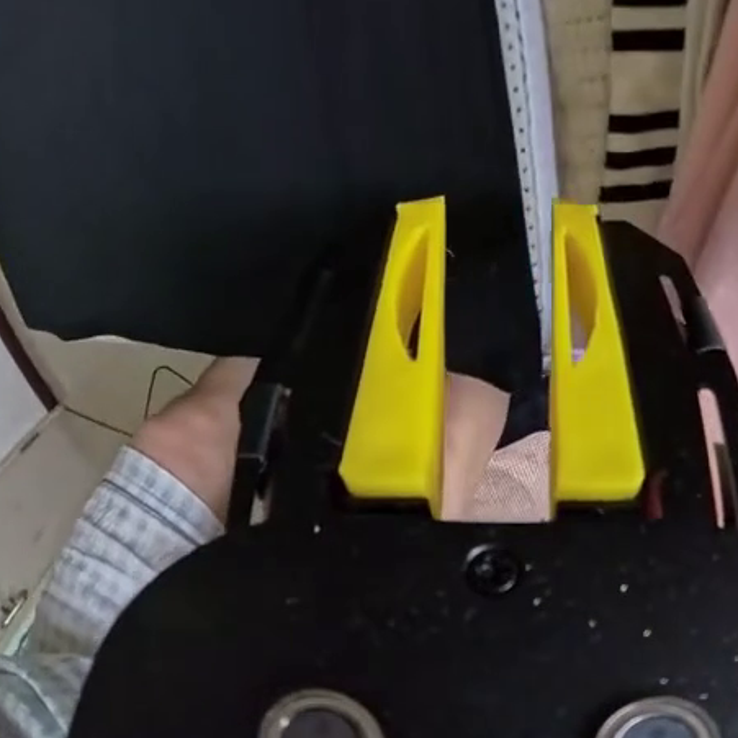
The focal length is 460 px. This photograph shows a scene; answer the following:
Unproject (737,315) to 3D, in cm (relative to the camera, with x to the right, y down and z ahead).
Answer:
(12.5, -1.1, 12.5)

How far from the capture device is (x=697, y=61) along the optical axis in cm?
11.8

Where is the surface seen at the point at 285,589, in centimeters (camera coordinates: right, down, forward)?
(-1.2, 2.8, 5.8)

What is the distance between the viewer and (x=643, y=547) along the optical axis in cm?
4.9

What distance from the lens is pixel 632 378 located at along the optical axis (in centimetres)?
6.9

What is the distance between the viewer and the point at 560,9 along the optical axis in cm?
13.5

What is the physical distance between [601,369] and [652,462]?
0.018 m

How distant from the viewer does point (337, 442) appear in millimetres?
76

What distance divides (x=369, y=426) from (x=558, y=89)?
0.170m

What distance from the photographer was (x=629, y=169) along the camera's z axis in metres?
0.160

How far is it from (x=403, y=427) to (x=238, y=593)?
0.034 m

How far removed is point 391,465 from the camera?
2.82 inches

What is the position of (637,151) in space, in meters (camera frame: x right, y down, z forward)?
(0.111, -0.087, 0.154)

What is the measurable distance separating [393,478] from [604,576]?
3.3cm

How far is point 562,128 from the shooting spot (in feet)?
0.554

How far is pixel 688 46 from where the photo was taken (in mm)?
117
